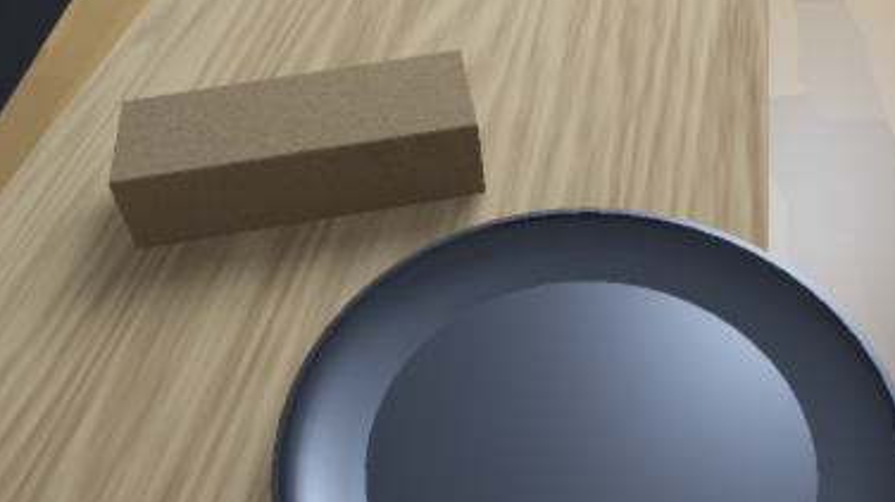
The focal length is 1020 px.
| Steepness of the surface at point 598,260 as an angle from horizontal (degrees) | 17 |
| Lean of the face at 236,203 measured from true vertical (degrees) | 0 |
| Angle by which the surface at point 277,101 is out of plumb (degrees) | 90 |
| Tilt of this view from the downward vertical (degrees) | 44 |
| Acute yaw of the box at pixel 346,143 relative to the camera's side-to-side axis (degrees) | 7 |
